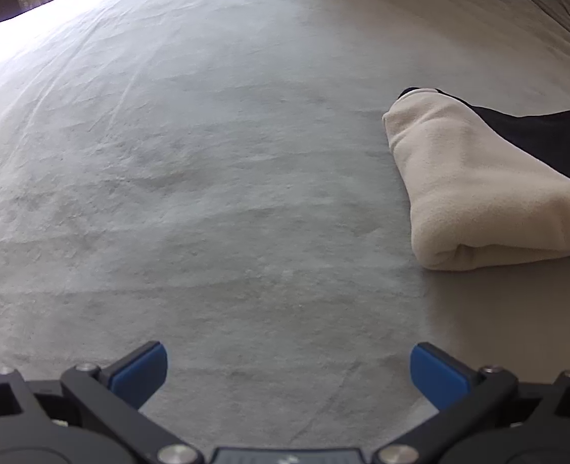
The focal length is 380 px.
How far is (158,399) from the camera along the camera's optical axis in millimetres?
218

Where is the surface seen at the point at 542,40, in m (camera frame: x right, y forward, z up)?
(0.402, 0.436, 0.310)

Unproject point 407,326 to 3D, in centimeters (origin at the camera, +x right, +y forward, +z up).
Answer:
(8.0, 23.2, -6.0)

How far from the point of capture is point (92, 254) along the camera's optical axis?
0.295 meters

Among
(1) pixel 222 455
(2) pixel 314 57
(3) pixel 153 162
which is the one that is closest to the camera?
(1) pixel 222 455

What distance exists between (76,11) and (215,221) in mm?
951

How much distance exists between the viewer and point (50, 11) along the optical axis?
35.41 inches

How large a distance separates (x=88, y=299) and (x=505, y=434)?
29.0cm

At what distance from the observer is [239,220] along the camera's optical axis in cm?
29.6

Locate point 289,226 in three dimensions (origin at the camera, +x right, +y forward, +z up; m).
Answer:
(0.003, 0.288, 0.004)

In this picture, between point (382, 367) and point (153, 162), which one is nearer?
point (382, 367)

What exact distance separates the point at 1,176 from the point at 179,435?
0.409 metres

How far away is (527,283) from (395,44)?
1.156 feet

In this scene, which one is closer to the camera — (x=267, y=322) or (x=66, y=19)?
(x=267, y=322)

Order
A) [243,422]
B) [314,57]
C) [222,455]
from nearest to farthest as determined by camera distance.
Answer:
[222,455], [243,422], [314,57]

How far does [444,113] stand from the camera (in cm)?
27.0

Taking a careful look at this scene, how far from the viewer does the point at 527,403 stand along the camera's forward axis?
2.97 inches

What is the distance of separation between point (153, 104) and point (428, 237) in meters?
0.349

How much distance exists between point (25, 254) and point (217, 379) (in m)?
0.237

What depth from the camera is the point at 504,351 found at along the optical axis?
0.693 feet

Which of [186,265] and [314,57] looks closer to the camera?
[186,265]

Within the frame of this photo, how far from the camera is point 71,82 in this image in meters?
0.504

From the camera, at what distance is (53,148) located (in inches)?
15.74
